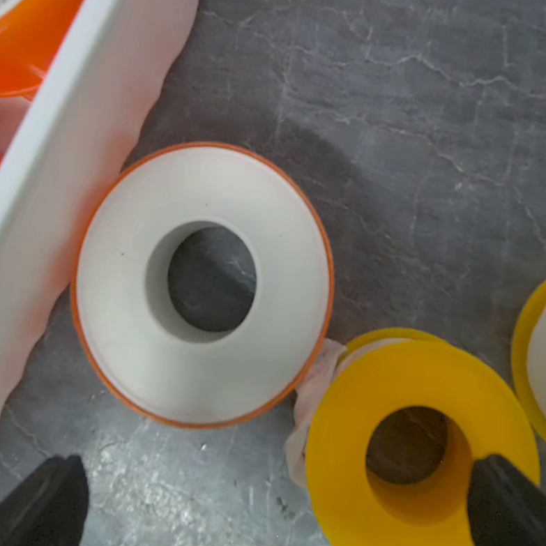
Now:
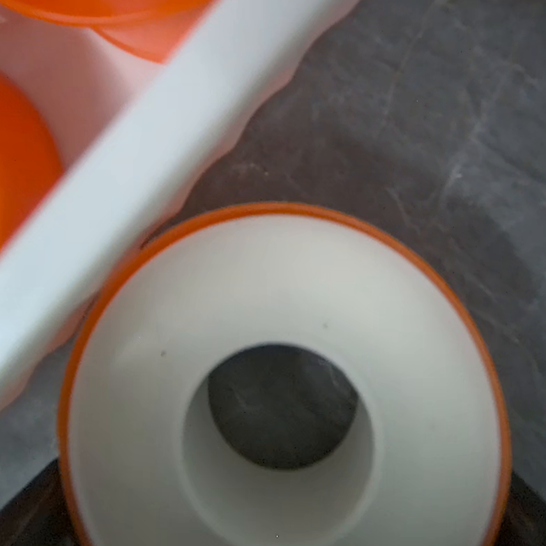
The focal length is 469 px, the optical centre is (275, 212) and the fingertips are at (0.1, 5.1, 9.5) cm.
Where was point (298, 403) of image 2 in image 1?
[226, 295]
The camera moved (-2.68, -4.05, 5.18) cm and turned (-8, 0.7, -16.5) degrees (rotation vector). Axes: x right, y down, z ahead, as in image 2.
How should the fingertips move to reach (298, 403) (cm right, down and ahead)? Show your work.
In image 1: (226, 295)
Lens distortion: small
With the camera's turn undone = (226, 295) rotated by (8, -0.7, 16.5) degrees = (209, 212)
Shift in y = 212 - 403 = -191 px
Pixels from centre = 212 - 212 = 0 px
Depth = (focal length * move down - pixels from centre * move ahead) / shift = (469 * (-4.05) - 0 * 5.18) / (-191) = (-1899.45 - 0) / (-191) = -1899.45 / (-191) = 9.9 cm
Right of the camera ~ 0.5 cm
Down from the camera ~ 3.8 cm
From the fingertips = (right, down, depth) - fingertips = (0.5, 3.8, 9.9) - (0.1, 5.1, 9.5) = (0.4, -1.3, 0.4) cm
Is that point where the fingertips would close? maybe
